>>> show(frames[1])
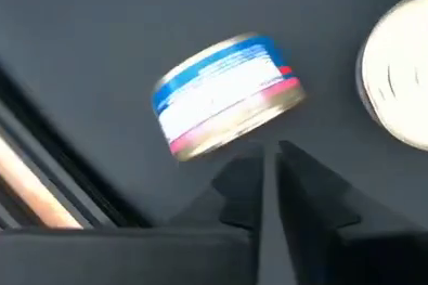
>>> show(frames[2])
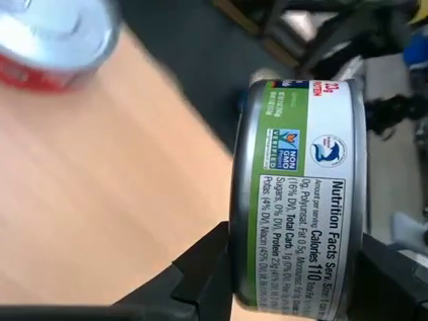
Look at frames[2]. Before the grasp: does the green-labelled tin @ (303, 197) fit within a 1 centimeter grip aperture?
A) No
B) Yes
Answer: A
